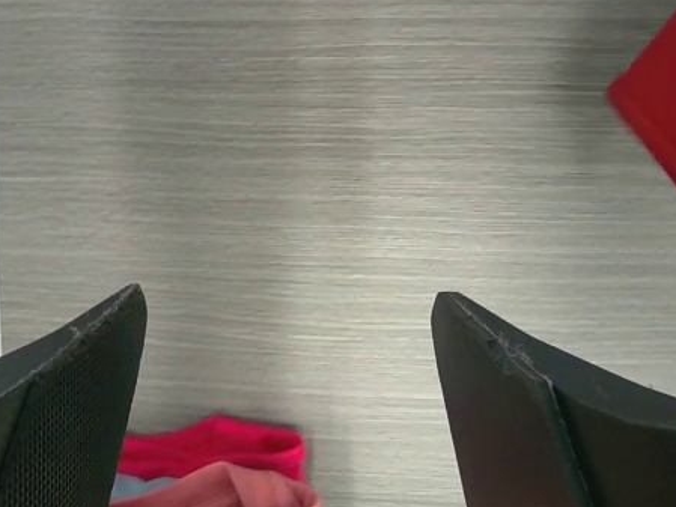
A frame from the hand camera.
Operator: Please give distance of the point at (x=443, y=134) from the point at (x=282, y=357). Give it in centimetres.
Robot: 16.9 centimetres
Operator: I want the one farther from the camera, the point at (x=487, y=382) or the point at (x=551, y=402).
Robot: the point at (x=487, y=382)
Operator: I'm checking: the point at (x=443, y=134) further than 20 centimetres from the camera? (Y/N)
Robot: Y
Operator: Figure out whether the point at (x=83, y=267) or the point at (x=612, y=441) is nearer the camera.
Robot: the point at (x=612, y=441)
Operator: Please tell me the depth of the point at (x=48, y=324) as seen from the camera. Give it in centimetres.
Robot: 37.6 centimetres
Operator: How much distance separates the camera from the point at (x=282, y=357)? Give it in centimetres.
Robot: 37.6 centimetres
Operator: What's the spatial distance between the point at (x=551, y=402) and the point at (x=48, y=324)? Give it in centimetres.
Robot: 36.5 centimetres
